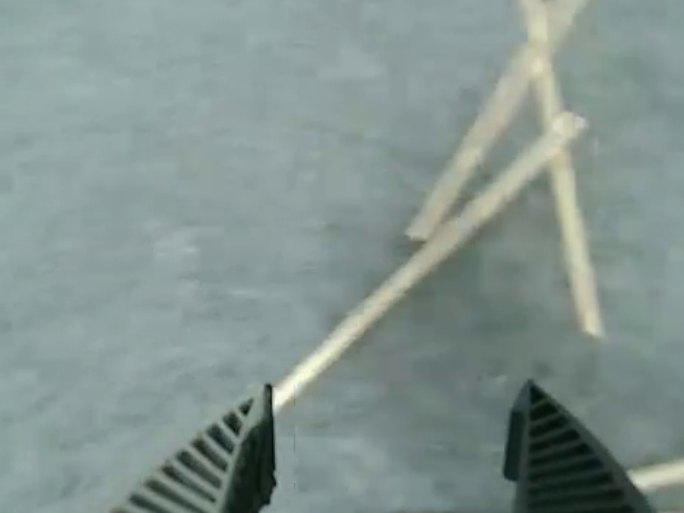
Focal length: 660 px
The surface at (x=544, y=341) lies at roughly 26 cm from the camera.
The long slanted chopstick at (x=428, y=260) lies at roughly 28 cm from the camera.
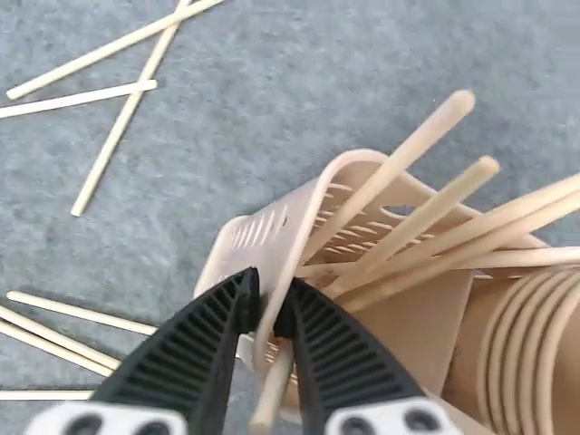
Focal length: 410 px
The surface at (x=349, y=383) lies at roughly 9 cm from the camera.
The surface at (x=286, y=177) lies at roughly 28 cm from the camera.
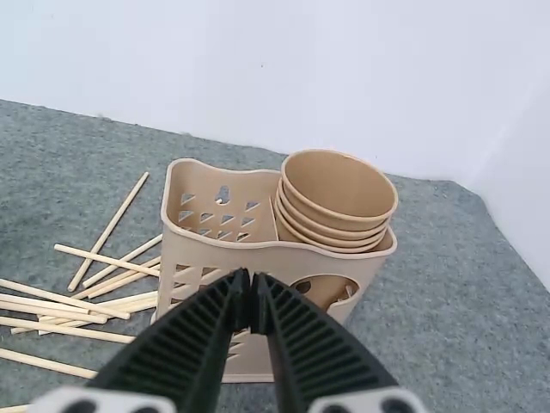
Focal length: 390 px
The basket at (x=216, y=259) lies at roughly 21 cm from the camera.
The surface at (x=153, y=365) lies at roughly 9 cm from the camera.
